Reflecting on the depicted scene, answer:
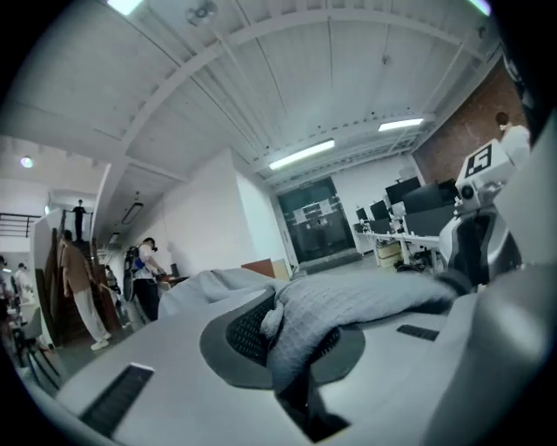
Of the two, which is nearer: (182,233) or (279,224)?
(182,233)

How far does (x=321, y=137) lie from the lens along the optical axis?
228.9 centimetres

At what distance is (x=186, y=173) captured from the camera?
2.175 m

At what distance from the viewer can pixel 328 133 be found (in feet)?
7.417

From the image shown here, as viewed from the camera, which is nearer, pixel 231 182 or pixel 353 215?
pixel 231 182

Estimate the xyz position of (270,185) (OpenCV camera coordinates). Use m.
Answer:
(-0.231, -1.192, 3.891)

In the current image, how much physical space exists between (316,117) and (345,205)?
2.808 m

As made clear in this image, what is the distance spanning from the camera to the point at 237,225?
1.813 metres

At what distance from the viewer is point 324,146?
1.983m

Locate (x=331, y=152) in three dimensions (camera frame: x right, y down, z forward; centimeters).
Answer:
(133.8, -182.0, 293.3)

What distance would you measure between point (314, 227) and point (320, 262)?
45.29 inches

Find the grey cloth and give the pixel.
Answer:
[348,300]

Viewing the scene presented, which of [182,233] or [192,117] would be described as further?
[182,233]

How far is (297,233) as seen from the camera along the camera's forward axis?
4325 millimetres

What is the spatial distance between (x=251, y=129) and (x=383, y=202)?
2374 millimetres

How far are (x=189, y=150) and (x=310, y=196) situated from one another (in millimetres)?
3570

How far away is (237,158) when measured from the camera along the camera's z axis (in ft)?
6.939

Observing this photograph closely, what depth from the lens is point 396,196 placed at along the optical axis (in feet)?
9.657
